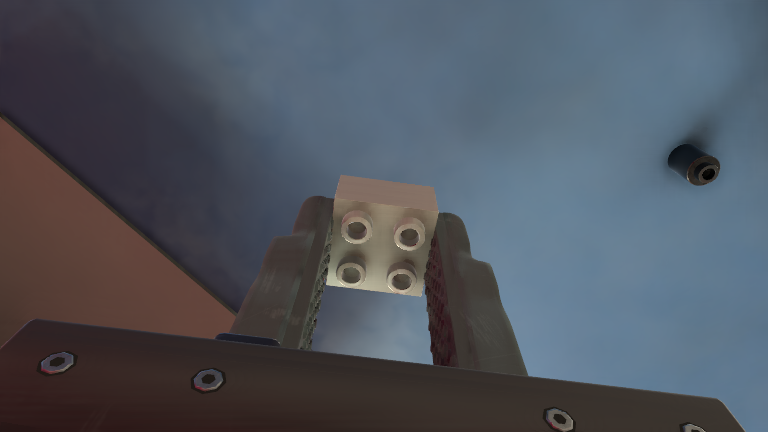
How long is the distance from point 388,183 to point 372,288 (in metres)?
0.035

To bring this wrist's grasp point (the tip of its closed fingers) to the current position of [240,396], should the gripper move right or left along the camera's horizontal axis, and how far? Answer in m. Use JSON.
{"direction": "left", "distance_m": 0.019}

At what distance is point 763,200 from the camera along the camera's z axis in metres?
0.262

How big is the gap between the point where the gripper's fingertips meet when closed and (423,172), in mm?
102

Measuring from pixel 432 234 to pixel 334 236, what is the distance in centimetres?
3.0

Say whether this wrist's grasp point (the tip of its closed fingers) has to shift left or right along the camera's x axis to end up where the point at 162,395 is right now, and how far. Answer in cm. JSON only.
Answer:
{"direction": "left", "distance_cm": 2.9}

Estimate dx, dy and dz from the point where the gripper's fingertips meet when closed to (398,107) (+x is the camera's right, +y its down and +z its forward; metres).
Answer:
(0.008, -0.060, 0.080)

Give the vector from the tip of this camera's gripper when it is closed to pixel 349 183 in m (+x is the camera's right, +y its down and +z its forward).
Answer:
(-0.010, -0.015, -0.008)

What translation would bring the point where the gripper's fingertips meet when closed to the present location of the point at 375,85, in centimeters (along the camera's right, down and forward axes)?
(-0.3, -6.9, 7.5)

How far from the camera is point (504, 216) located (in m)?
0.270

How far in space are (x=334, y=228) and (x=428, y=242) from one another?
0.096ft

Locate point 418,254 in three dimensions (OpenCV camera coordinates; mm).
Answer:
(11, 12, 152)

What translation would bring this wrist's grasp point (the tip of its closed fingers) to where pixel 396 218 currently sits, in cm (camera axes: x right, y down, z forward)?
(0.5, -0.4, -1.7)

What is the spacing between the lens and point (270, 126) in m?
0.250

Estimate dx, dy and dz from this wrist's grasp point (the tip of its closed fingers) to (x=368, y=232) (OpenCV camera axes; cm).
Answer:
(-0.4, 0.0, -1.9)

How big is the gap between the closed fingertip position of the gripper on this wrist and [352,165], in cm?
10.1

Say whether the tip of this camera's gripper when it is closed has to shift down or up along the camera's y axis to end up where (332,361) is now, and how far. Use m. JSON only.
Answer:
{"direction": "down", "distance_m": 0.017}

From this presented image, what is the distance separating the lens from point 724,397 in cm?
32.6

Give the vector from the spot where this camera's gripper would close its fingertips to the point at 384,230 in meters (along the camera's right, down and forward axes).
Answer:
(0.001, 0.000, -0.015)

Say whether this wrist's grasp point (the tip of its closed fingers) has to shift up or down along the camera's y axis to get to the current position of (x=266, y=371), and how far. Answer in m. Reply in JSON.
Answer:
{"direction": "down", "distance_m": 0.018}
